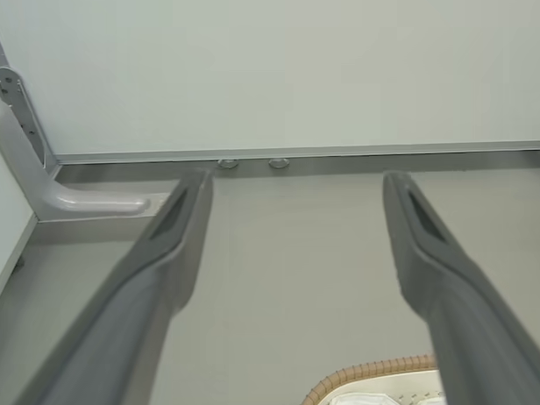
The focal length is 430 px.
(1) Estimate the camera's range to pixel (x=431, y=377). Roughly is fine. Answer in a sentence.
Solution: The camera is 0.39 m from pixel (x=431, y=377).
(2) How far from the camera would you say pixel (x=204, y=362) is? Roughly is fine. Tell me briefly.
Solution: 0.55 m, roughly.
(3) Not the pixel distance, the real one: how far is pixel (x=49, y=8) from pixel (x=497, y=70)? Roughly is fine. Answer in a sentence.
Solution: They're about 0.64 m apart.
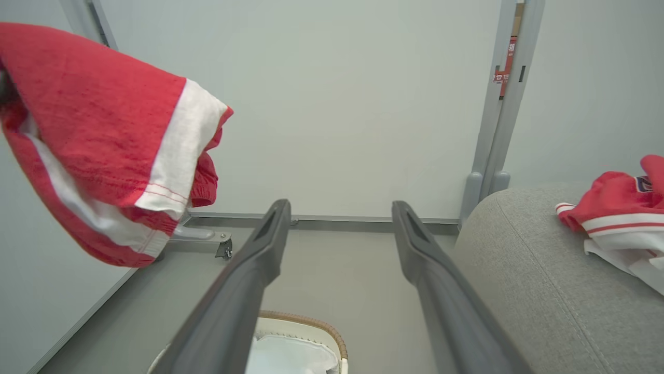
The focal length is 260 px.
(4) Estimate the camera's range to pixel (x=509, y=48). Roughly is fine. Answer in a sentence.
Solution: The camera is 0.54 m from pixel (x=509, y=48).
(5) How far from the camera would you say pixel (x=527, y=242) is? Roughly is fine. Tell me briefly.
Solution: 0.33 m, roughly.
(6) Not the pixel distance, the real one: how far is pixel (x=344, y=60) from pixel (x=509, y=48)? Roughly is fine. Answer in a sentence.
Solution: They're about 0.36 m apart.
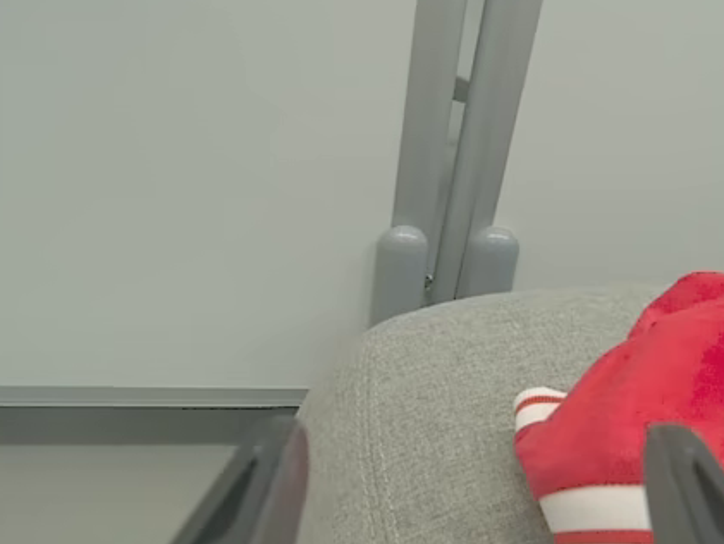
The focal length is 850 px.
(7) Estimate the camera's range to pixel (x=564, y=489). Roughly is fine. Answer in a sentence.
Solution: The camera is 0.20 m from pixel (x=564, y=489).
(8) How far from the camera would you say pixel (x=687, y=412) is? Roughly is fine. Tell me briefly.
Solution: 0.20 m, roughly.
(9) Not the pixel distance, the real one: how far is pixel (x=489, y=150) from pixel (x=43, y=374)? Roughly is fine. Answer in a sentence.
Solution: They're about 0.38 m apart.
